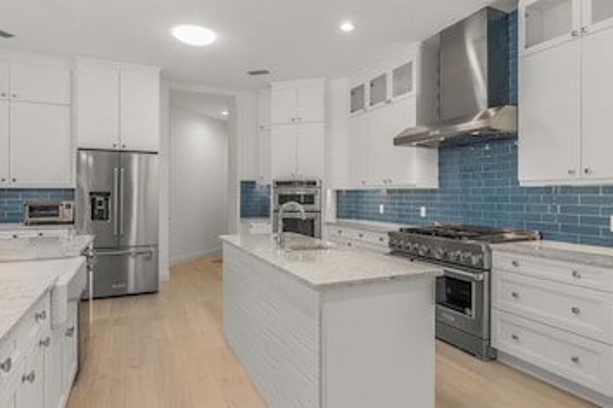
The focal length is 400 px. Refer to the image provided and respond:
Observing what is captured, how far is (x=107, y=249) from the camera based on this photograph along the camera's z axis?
4.75 meters

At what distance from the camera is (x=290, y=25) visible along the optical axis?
3760mm

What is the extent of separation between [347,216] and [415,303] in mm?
3954

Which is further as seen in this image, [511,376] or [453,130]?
[453,130]

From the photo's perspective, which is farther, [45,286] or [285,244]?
[285,244]

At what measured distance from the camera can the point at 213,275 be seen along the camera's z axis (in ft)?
20.5

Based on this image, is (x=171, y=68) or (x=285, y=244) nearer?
(x=285, y=244)

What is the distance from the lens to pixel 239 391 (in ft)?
8.51

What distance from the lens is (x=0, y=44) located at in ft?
14.4

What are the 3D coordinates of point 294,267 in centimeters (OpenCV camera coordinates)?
(-5, 31, 201)

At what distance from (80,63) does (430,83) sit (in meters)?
3.94

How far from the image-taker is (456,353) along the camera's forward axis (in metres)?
3.11

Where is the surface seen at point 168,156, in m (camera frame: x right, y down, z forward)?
(-2.15, -0.75, 6.44)

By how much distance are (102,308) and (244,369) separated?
2362 millimetres

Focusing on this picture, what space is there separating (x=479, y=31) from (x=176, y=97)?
501 centimetres

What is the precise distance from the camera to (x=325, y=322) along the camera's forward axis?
5.61ft

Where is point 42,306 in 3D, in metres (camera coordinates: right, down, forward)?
(-1.10, 0.43, 1.74)

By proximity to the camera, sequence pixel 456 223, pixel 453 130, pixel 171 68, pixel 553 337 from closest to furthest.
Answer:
pixel 553 337 < pixel 453 130 < pixel 456 223 < pixel 171 68

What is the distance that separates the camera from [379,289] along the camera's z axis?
1.82 meters

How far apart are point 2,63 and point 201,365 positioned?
13.3 feet

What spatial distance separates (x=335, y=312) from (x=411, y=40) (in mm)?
3353

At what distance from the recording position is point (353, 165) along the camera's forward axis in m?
5.23

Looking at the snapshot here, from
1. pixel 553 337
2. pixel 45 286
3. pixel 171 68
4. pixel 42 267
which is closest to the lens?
pixel 45 286
